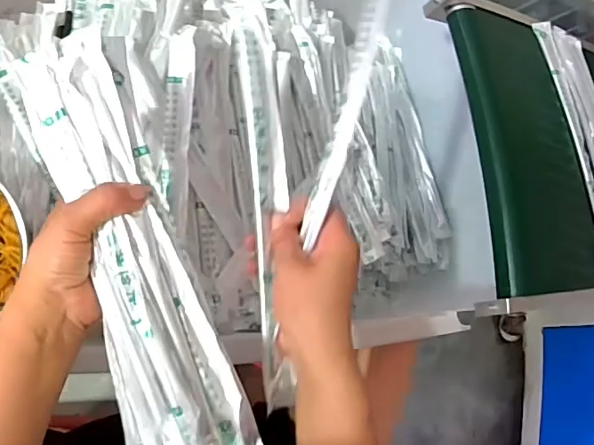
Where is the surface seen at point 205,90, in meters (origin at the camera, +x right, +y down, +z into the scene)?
(-0.086, -0.128, 0.514)

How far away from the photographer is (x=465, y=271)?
72.3 centimetres

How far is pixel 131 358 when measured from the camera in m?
0.316

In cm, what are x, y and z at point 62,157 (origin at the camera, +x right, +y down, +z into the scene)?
(-14.4, -4.1, 31.4)

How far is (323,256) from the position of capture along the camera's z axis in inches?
13.86

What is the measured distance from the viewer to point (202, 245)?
0.486 meters

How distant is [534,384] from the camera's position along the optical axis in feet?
3.135

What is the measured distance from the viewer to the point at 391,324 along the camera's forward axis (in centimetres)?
50.0

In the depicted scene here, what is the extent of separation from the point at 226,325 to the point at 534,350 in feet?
2.438

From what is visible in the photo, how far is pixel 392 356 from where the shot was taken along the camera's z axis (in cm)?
52.7

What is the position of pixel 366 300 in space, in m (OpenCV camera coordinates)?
(0.098, 0.104, 0.740)

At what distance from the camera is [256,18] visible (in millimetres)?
376

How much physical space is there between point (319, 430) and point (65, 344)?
17.0cm

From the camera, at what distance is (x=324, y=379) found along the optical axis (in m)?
0.332
